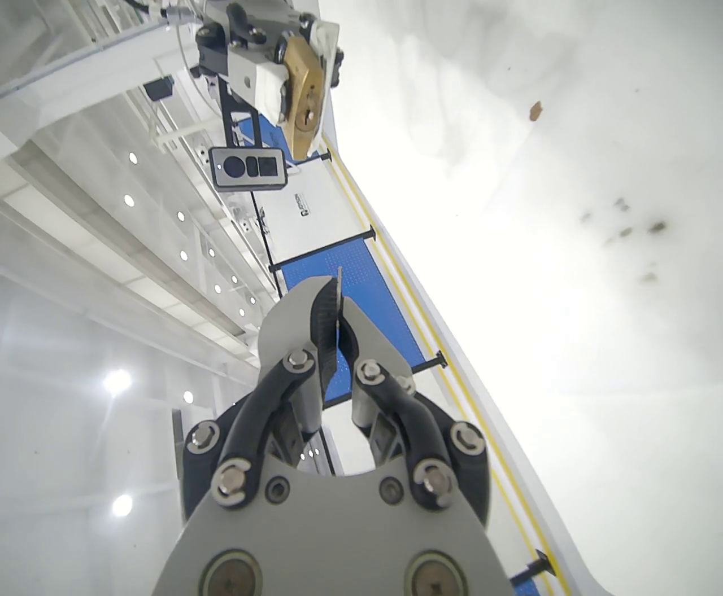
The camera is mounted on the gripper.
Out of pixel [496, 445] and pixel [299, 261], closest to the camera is pixel [496, 445].
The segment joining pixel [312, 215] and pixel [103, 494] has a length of 13.4 ft.
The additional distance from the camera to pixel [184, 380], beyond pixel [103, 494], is 5.5 ft.
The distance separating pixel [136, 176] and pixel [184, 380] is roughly 11.6 ft.
